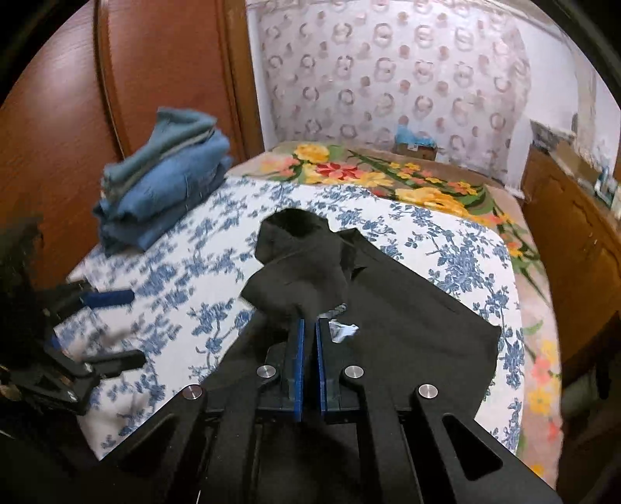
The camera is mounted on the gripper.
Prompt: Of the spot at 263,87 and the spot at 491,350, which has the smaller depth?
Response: The spot at 491,350

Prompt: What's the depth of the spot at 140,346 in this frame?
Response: 22 centimetres

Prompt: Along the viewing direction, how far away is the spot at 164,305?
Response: 26 centimetres

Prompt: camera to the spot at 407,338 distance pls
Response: 18 centimetres

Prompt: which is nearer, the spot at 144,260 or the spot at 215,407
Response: The spot at 215,407

